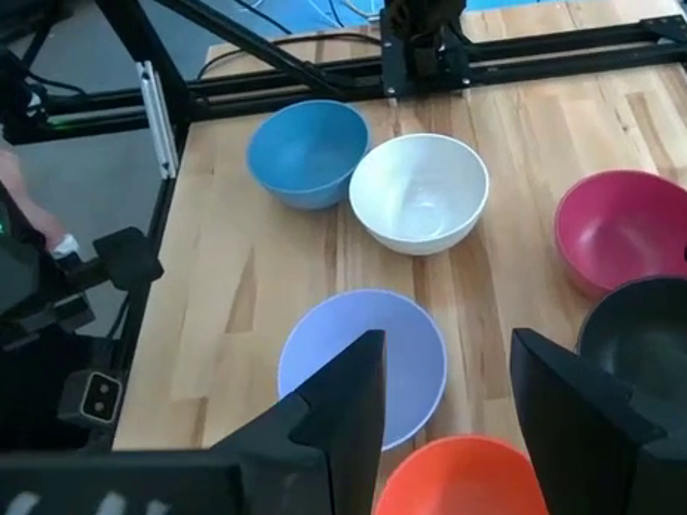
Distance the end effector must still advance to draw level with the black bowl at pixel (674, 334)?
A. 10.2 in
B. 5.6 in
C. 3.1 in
A. 10.2 in
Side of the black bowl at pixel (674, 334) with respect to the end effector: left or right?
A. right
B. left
A. right
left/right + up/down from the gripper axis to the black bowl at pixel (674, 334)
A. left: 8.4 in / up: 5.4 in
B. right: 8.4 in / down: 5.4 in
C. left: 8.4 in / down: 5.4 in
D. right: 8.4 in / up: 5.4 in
B. right: 8.4 in / down: 5.4 in
